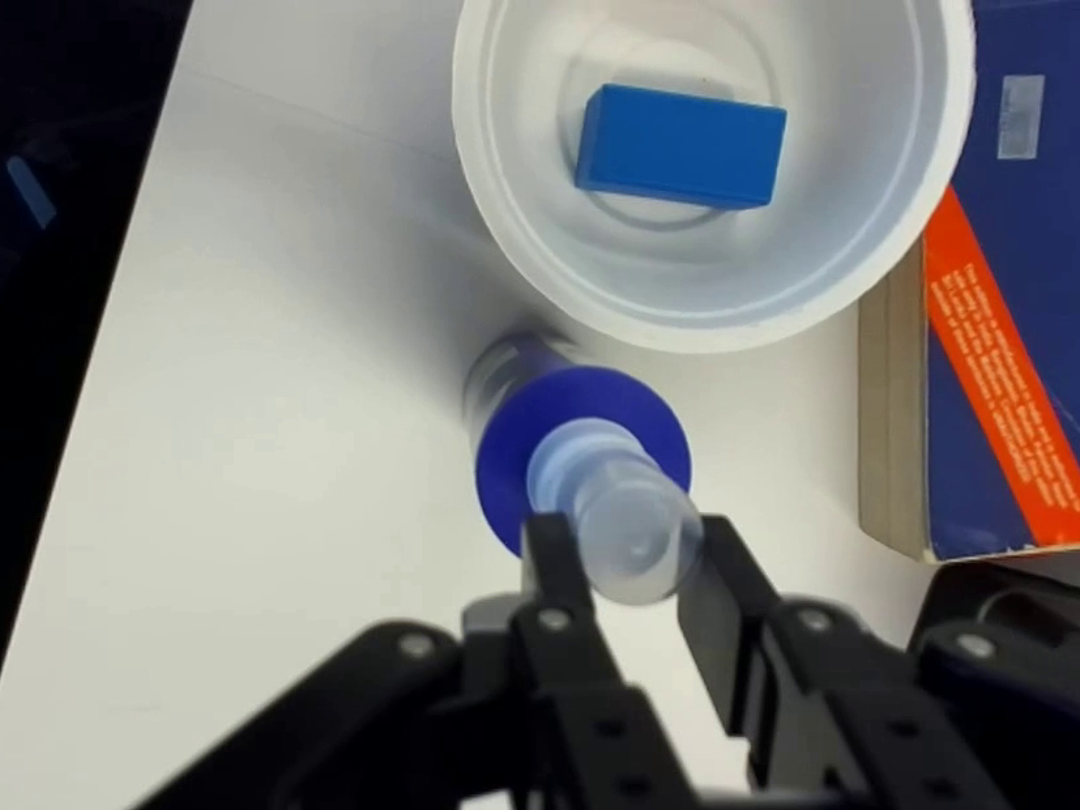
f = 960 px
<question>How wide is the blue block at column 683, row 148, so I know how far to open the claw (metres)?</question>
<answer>0.032 m</answer>
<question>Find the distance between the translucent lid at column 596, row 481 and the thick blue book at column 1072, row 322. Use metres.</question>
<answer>0.233 m</answer>
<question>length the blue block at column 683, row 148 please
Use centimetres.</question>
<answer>6.4 cm</answer>
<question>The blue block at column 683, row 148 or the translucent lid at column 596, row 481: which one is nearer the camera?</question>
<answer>The translucent lid</answer>
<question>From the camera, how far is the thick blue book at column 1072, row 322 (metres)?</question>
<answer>0.320 m</answer>
